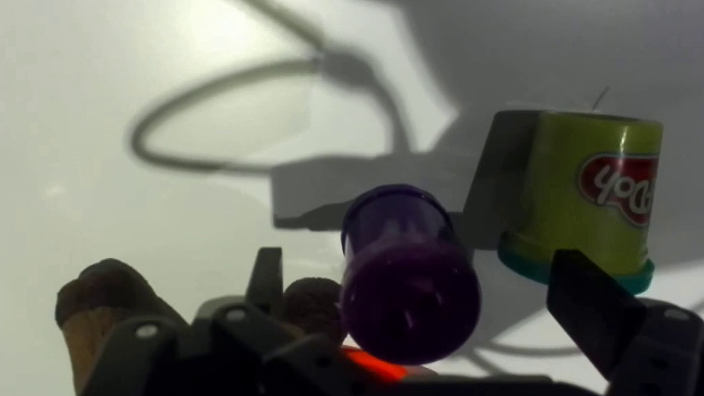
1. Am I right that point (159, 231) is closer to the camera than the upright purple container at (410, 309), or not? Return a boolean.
false
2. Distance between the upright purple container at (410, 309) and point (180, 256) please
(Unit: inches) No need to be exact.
4 in
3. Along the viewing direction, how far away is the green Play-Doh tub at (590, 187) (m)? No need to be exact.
0.17 m
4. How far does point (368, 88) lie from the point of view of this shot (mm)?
193 mm
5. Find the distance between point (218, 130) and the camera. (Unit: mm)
199 mm
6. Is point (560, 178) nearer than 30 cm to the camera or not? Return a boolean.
true
